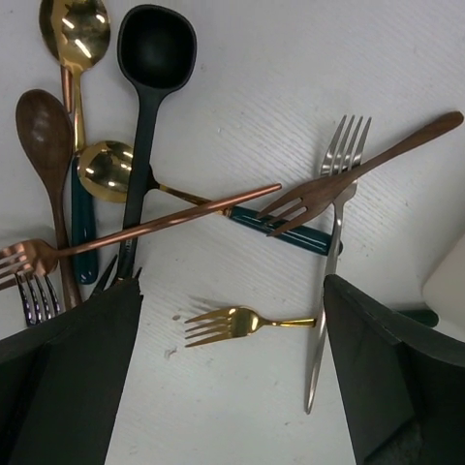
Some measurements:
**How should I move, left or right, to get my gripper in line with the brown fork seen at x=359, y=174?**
Hmm, right.

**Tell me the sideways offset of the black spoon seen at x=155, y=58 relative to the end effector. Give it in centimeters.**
Should be 4.8cm left.

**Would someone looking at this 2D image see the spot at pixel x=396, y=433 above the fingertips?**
No.

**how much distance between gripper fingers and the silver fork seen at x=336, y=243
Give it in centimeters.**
roughly 13.9cm

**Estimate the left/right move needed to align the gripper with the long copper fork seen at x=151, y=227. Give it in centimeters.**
About 5.6cm left, I think.

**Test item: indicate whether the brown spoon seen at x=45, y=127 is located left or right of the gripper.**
The answer is left.

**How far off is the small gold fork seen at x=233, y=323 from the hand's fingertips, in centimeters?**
That's about 13.8cm.

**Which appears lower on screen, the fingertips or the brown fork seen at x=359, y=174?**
In the picture, the fingertips appear lower than the brown fork seen at x=359, y=174.

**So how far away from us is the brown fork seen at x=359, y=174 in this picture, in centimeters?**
Roughly 26.1cm.

